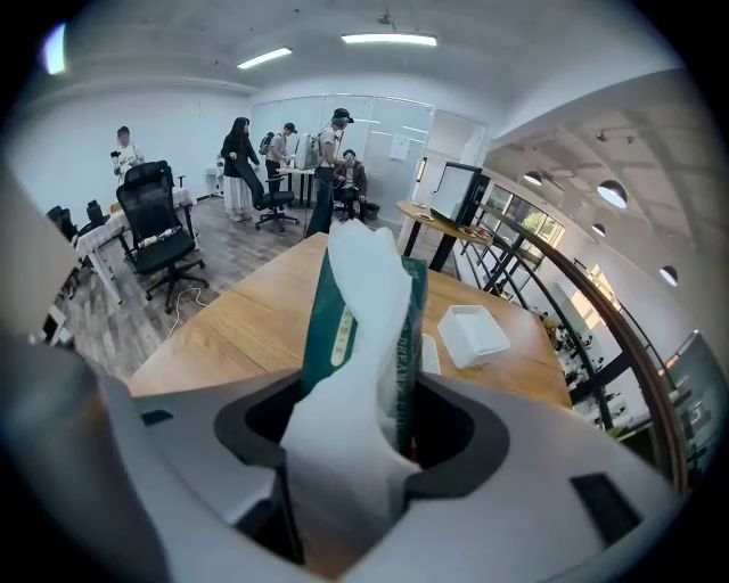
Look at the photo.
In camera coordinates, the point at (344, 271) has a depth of 0.10m.
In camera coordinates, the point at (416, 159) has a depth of 2.64m.
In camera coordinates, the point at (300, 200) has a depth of 3.37m.
